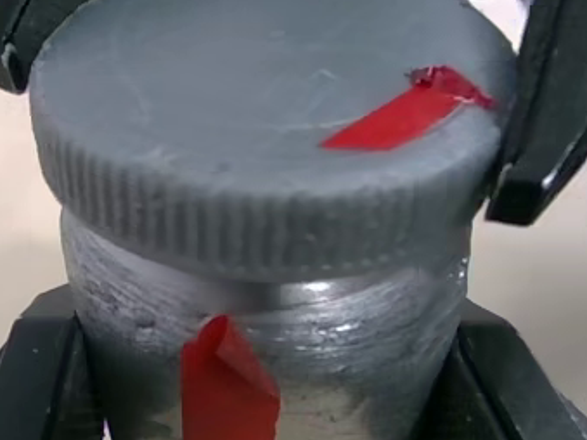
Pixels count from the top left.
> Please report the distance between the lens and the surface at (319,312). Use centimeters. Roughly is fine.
6 centimeters
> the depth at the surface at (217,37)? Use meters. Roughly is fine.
0.07 meters
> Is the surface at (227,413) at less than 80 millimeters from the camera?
Yes
